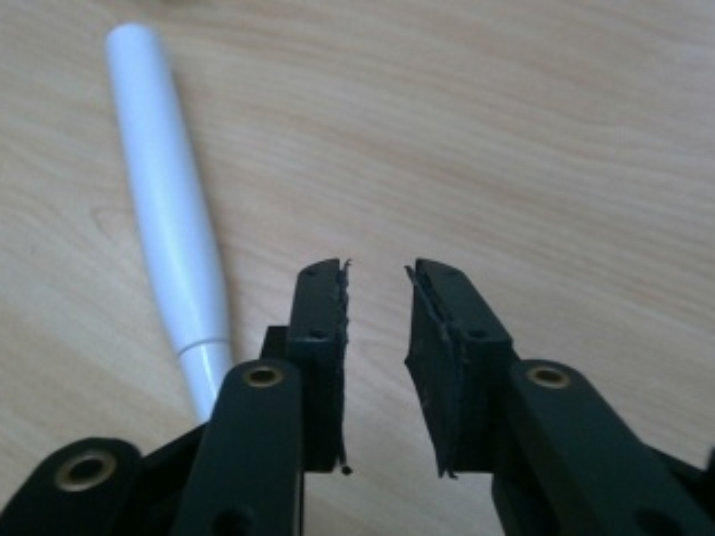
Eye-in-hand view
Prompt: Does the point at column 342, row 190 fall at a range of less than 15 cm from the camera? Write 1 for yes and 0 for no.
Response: 0

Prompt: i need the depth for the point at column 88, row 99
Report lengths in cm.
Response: ~21.4 cm

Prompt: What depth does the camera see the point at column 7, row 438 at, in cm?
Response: ~14.8 cm

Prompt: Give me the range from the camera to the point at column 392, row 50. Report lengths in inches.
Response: ~8.8 in

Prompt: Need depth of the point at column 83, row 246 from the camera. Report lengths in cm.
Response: ~17.9 cm

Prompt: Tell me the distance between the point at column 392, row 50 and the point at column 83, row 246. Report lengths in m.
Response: ~0.158 m

